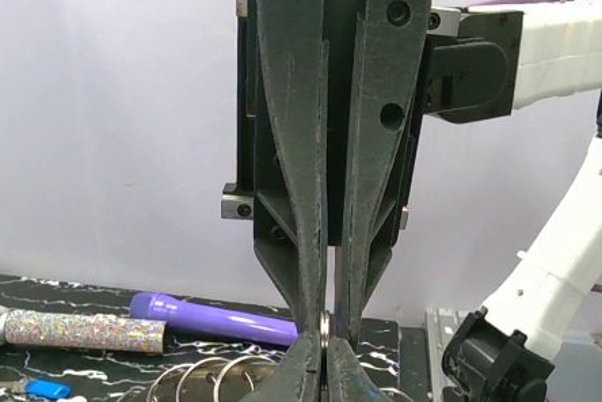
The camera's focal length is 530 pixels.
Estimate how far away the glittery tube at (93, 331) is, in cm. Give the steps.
Physical size ≈ 18.7 cm
Endpoints: (3, 326), (162, 336)
Size in the image = √((162 - 3)² + (336 - 326)²) = 159 px
Distance from the camera = focal length × physical size / size in the image = 530 × 18.7 / 159 = 62.3 cm
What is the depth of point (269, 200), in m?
0.185
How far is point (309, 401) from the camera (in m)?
0.101
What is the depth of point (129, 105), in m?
0.704
